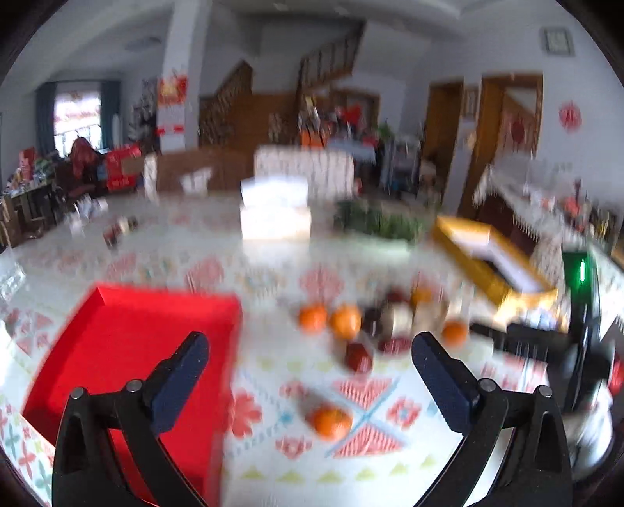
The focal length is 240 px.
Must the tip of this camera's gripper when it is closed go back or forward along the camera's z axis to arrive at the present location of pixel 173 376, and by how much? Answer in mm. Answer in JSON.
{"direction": "back", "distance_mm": 60}

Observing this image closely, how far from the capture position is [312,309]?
0.272 meters

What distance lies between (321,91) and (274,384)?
5.057 m

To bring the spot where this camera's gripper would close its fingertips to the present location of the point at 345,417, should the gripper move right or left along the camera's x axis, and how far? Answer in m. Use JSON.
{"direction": "right", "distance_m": 0.030}

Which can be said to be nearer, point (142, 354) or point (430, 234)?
point (142, 354)

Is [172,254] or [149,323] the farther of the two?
[172,254]

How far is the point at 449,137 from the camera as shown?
264.2 cm

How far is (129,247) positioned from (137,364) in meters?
0.310

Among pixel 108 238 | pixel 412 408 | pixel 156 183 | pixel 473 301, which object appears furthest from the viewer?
pixel 156 183

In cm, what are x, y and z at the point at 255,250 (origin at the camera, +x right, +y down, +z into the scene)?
(-10.1, -2.2, 42.7)

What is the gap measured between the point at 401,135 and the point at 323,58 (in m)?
2.317

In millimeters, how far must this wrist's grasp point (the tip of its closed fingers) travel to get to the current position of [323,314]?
143

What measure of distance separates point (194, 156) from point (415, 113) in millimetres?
4233

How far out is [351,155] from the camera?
105.62 inches

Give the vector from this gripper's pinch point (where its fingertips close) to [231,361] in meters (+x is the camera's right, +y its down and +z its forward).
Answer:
(-0.079, 0.063, 0.084)

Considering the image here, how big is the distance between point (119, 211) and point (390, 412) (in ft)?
2.700

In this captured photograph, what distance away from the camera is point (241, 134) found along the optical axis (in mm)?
3295

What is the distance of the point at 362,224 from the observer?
1.524 ft

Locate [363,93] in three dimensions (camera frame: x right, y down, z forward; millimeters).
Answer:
(1021, -3332, 3793)

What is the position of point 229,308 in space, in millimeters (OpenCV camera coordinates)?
(-96, 54, 267)

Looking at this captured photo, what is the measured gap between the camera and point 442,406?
7.0 cm

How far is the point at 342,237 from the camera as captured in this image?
0.506 meters

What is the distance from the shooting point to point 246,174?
0.899 m

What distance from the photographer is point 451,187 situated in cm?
269.9

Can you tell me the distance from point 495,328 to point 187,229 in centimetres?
55.8

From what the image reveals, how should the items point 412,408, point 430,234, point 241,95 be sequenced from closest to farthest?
point 412,408, point 430,234, point 241,95

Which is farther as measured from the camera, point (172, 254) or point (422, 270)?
point (422, 270)
